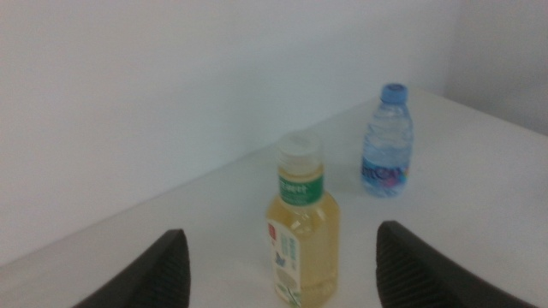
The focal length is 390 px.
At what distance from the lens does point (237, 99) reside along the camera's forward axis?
0.625 meters

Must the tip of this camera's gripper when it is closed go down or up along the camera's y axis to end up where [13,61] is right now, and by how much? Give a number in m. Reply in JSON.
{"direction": "up", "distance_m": 0.134}

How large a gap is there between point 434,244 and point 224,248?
267mm

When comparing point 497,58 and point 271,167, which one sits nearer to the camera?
point 271,167

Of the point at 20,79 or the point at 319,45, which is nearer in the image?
the point at 20,79

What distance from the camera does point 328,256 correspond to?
1.217 feet

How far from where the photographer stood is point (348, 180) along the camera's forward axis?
0.602 m

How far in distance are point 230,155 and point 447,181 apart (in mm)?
345

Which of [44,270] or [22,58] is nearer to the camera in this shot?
[22,58]

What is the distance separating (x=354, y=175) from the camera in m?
0.610

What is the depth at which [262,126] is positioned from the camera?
68.0 cm

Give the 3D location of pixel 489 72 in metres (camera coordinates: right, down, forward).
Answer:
(0.482, -0.182, 0.873)

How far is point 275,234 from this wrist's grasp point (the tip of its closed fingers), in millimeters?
247

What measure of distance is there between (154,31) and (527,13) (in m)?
0.697

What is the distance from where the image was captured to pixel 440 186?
1.854 feet

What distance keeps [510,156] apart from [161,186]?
549 mm

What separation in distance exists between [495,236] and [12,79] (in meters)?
0.599

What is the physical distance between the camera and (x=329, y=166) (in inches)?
25.22

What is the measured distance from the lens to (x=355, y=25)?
0.698 m

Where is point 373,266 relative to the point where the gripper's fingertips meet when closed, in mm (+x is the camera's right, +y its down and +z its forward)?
(115, 104, 345)

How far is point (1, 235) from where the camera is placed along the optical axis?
0.515m

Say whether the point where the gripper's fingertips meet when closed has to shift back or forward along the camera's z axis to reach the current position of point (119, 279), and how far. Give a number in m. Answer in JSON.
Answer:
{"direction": "back", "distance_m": 0.033}

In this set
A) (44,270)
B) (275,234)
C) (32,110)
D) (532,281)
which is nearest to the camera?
(275,234)

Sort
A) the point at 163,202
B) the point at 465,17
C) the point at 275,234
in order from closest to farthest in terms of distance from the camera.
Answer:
1. the point at 275,234
2. the point at 163,202
3. the point at 465,17

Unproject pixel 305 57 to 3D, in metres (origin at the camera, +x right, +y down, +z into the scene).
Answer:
(0.054, -0.164, 0.666)

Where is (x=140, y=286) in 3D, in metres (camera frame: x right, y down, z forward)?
(-0.028, 0.029, 0.084)

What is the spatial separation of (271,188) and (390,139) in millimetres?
203
